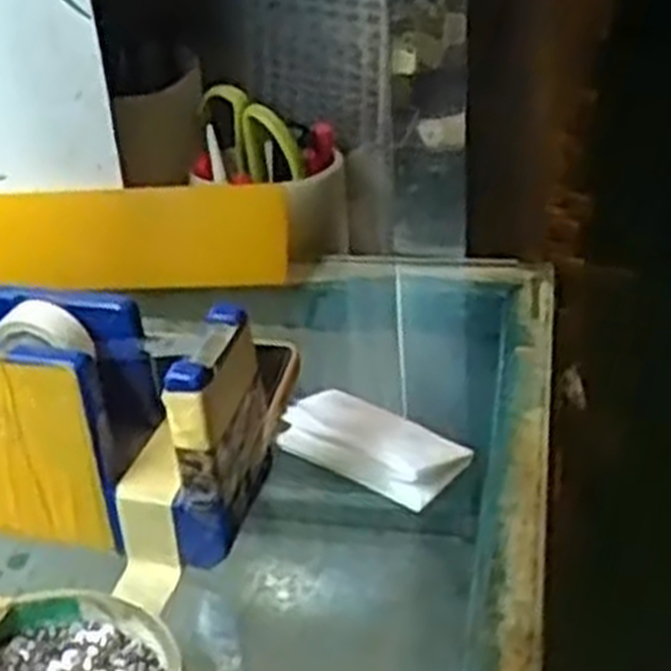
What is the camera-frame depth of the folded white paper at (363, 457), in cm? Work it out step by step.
Edge pixels: (287, 407), (449, 484)
Real size across the view ≈ 6.7 cm
Apparent size = √((449 − 287)² + (484 − 407)²) = 179 px
Focal length ≈ 1070 px
Depth = focal length × real size / apparent size = 1070 × 6.7 / 179 = 40.1 cm
